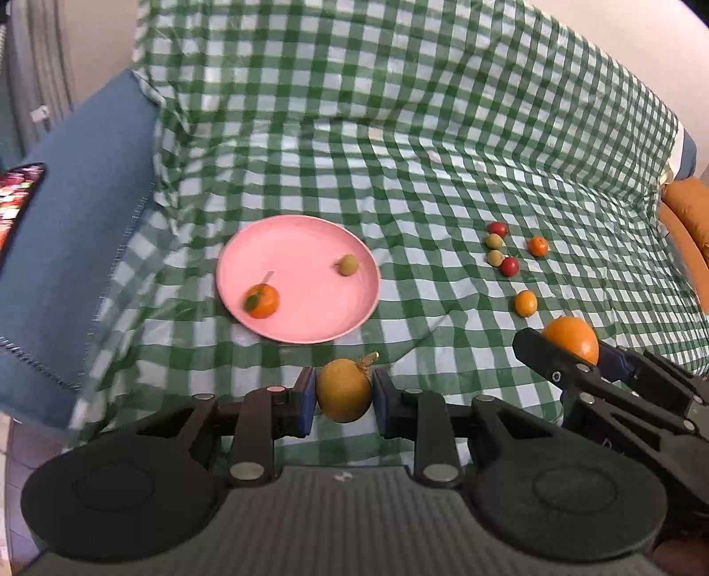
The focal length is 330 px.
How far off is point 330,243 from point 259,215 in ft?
0.394

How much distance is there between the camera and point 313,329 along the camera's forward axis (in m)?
0.375

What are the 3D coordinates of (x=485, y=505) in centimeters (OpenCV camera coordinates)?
(2.5, 3.8, 4.7)

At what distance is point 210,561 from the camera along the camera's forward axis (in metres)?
0.034

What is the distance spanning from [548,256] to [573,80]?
0.532 m

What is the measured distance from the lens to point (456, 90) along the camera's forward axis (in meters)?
0.607

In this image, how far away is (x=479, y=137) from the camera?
696 mm

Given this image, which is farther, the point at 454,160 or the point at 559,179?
the point at 559,179

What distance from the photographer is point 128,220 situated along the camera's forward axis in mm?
362

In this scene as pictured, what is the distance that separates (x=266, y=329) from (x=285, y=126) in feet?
1.425

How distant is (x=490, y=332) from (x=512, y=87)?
61.0 centimetres

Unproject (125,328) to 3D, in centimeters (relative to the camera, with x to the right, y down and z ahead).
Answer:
(-23.6, 3.5, 29.4)

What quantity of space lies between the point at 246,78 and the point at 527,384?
2.322 feet

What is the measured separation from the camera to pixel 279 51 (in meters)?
0.499

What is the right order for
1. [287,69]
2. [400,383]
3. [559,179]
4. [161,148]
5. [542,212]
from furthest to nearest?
[559,179], [542,212], [287,69], [161,148], [400,383]

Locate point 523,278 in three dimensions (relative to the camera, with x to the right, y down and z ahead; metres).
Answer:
(0.302, -0.029, 0.502)

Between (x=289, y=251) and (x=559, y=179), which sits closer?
(x=289, y=251)

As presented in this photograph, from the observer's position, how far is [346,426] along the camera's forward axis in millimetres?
318

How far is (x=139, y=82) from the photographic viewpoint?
388mm

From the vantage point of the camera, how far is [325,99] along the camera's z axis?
57.2cm

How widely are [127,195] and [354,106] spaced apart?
1.520 feet

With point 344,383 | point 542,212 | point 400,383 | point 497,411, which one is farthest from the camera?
point 542,212

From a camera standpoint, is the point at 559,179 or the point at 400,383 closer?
the point at 400,383
